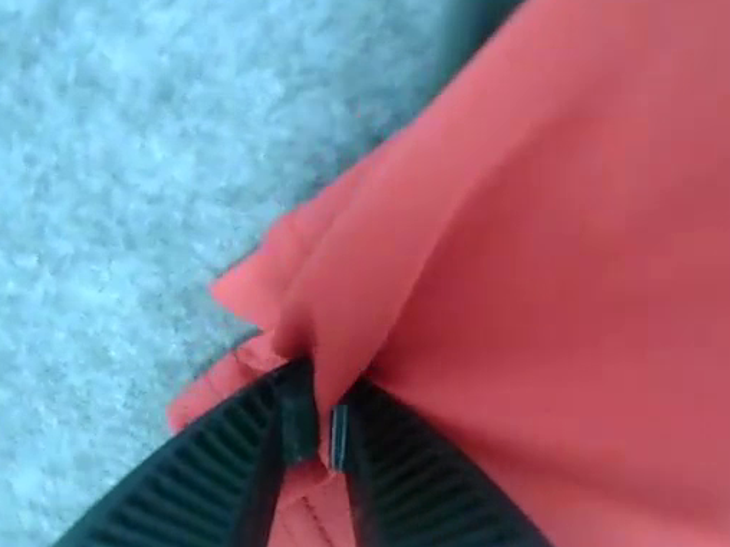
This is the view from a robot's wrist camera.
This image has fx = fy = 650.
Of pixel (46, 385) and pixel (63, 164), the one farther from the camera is pixel (46, 385).
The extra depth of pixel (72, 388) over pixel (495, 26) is 1.3 inches.
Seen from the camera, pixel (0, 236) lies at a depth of 4.4 inches.
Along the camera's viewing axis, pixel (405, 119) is 3.9 inches out.
